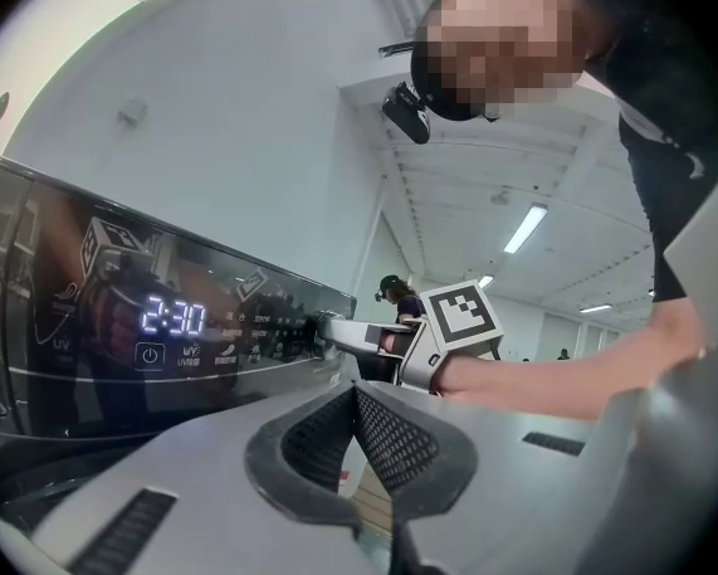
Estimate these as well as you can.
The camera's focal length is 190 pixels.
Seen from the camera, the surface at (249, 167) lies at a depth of 30.5 in.
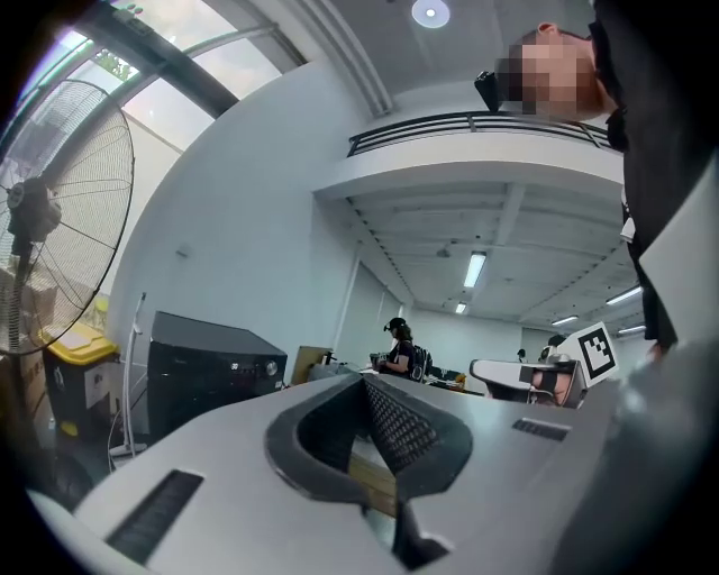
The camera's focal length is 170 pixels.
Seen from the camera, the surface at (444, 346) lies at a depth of 201.5 in.
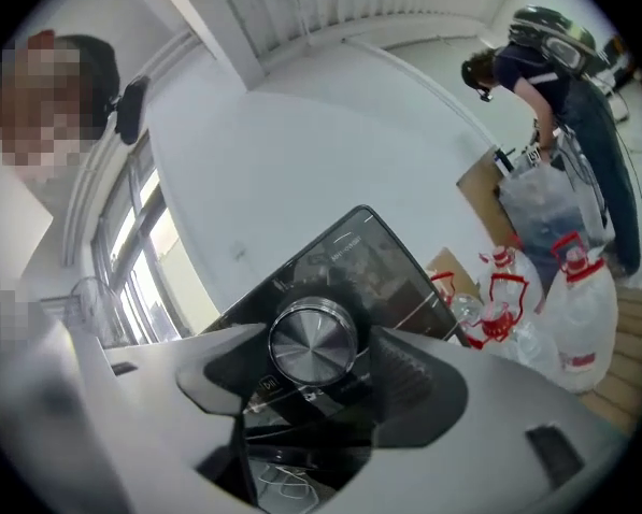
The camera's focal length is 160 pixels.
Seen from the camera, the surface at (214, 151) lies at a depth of 38.9 in.
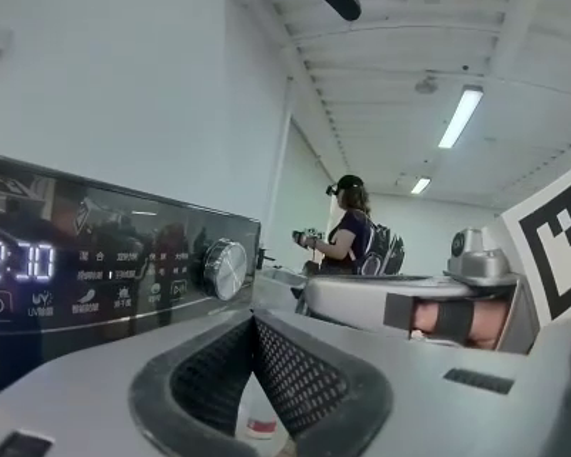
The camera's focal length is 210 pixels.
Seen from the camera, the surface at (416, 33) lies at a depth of 50.9 in.
